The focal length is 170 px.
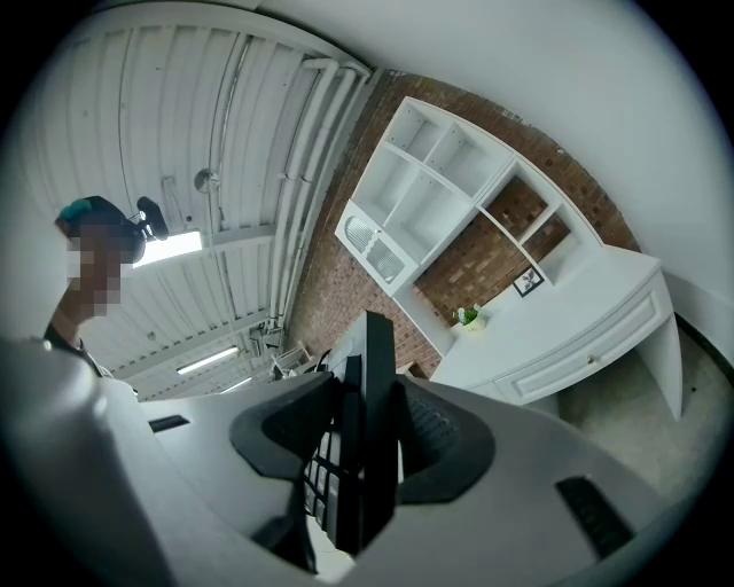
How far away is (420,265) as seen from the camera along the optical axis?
96.6 centimetres

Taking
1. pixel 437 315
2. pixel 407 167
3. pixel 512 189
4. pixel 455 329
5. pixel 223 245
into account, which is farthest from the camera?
pixel 223 245

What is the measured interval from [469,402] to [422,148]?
134.7 centimetres

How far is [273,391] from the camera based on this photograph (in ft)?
0.23

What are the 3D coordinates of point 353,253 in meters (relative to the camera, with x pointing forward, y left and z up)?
(1.250, 0.105, 0.267)

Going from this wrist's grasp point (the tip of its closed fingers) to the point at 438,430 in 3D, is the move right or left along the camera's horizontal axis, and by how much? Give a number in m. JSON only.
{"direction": "right", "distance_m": 0.038}

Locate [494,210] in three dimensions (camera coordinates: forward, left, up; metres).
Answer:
(0.845, -0.757, 0.478)

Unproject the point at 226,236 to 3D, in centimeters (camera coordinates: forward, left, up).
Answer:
(156.0, 157.0, 59.5)

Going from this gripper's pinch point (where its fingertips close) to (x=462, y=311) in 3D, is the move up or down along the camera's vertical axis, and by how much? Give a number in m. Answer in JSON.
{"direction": "down", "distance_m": 0.073}

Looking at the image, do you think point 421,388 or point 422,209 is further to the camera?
point 422,209

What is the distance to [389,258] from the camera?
107.1 centimetres

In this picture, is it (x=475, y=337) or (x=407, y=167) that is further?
(x=407, y=167)

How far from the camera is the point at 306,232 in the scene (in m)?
2.00

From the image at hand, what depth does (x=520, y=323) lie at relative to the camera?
724 mm

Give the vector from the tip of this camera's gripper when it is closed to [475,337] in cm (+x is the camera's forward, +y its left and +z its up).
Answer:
(82.7, -65.8, -23.5)

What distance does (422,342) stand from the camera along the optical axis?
1487 mm

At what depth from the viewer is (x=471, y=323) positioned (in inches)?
37.02

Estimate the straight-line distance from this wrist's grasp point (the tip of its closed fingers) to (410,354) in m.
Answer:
1.69

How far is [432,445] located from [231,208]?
2.25m

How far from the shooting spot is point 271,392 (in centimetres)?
7.0

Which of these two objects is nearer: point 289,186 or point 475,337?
point 475,337

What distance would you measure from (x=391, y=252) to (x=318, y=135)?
1.17m

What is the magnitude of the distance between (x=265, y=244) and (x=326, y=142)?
1.54 m

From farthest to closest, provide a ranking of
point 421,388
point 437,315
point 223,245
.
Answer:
point 223,245, point 437,315, point 421,388

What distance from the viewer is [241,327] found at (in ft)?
9.73

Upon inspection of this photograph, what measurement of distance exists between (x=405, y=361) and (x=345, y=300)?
96.4 cm

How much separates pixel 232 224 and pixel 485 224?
2.40 m
